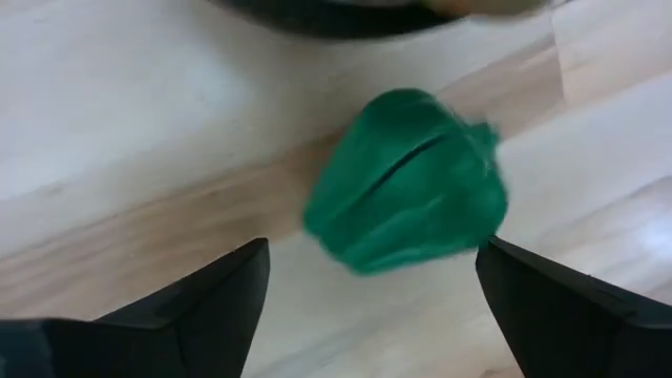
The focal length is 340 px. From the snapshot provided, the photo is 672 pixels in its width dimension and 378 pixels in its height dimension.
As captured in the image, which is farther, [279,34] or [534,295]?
[279,34]

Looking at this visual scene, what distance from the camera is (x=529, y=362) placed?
8.1 cm

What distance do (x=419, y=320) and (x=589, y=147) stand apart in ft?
0.318

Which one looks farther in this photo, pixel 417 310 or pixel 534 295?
pixel 417 310

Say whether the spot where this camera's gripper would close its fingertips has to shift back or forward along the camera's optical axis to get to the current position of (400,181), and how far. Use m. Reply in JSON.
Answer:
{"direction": "back", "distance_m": 0.026}

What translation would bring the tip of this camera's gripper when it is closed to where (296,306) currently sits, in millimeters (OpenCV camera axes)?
(-26, 22, 14)

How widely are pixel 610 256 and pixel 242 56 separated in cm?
17.2

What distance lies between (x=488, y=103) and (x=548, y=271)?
67mm

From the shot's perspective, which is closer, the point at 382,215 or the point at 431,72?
the point at 382,215

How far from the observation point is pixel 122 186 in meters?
0.102

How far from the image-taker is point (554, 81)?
0.124 m

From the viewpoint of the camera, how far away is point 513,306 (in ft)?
0.281

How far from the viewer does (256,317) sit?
0.095 metres

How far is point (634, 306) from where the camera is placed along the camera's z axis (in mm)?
61

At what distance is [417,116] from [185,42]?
0.226 feet

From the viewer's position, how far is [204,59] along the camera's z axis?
99 mm

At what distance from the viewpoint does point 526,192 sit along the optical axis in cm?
13.3

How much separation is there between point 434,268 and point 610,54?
0.343 ft

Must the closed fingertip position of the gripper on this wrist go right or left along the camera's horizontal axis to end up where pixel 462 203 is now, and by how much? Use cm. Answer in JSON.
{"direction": "right", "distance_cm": 2.1}

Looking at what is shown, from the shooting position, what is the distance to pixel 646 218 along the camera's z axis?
14.9cm

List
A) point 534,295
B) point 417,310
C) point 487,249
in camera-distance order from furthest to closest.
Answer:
1. point 417,310
2. point 487,249
3. point 534,295

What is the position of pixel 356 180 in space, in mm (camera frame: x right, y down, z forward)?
(4, -3, 87)

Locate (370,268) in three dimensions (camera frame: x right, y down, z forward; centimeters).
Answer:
(0.8, 2.0, 9.1)

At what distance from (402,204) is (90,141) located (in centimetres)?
9.1

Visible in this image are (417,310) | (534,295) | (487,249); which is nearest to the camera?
(534,295)

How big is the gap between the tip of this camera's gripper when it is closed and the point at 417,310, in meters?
0.043

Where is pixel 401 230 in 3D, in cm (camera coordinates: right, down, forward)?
(1.6, 1.0, 8.6)
